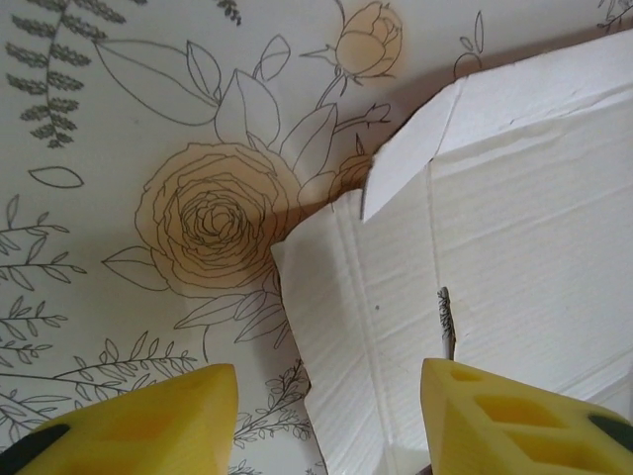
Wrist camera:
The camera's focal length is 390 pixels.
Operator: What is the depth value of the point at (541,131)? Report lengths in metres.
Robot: 0.126
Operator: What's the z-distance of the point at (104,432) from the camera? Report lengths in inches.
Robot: 2.5
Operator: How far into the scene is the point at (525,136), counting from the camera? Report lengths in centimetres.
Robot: 12.4
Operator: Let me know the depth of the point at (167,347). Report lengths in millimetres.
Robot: 102
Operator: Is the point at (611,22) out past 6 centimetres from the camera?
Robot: yep
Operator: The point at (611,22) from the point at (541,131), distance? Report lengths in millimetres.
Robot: 39
